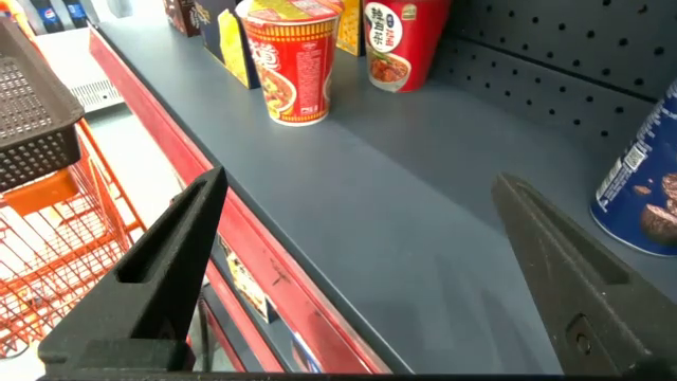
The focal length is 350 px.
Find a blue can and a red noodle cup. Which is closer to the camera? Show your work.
Blue can: pixel (633, 207), depth ≈ 24.0 cm
Red noodle cup: pixel (403, 22), depth ≈ 36.5 cm
Depths: 24.0 < 36.5
Closer: blue can
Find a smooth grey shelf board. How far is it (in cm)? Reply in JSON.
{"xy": [363, 185], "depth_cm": 30.0}
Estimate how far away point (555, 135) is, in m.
0.350
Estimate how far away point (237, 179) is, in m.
0.305
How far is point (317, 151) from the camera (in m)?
0.334
